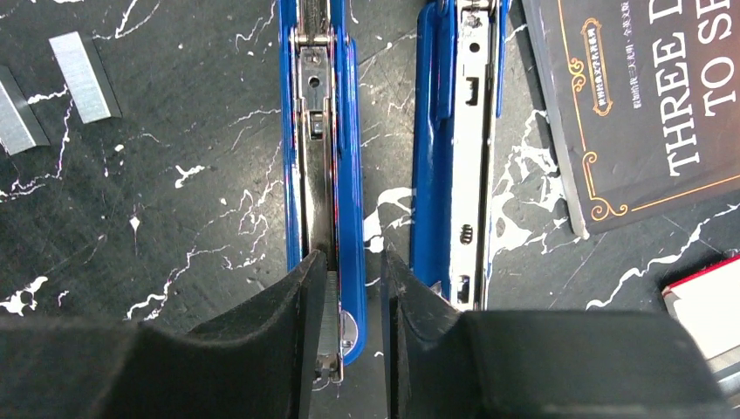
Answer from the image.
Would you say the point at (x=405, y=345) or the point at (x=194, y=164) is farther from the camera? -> Out of the point at (x=405, y=345) and the point at (x=194, y=164), the one further from the camera is the point at (x=194, y=164).
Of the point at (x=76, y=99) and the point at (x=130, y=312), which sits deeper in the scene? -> Between the point at (x=130, y=312) and the point at (x=76, y=99), the one that lies farther from the camera is the point at (x=130, y=312).
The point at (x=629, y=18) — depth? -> The camera's distance to the point at (x=629, y=18) comes out to 15.1cm.
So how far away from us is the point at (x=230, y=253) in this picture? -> Along the camera's viewing axis, the point at (x=230, y=253) is 17.8cm out.
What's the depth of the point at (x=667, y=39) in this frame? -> The point at (x=667, y=39) is at a depth of 15.4cm.
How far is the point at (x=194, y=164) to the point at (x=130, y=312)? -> The distance from the point at (x=194, y=164) to the point at (x=130, y=312) is 8.1cm.
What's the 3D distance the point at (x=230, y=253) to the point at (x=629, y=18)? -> The segment joining the point at (x=230, y=253) and the point at (x=629, y=18) has a length of 19.8cm.
